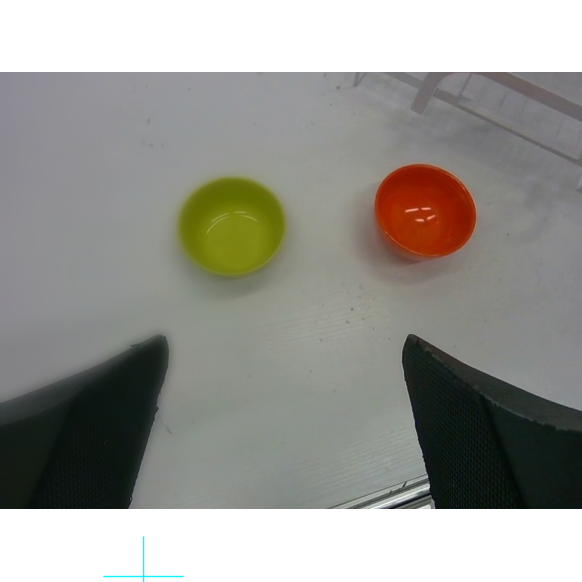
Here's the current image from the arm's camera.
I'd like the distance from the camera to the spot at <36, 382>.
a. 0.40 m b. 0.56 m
a
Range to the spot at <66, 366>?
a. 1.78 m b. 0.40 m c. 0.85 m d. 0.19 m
b
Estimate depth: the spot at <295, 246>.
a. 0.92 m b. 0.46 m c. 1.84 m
b
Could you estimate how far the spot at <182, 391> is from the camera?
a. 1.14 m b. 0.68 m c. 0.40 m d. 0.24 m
c
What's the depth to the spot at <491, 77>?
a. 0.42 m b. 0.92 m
a
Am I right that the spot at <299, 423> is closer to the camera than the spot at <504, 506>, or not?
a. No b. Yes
a
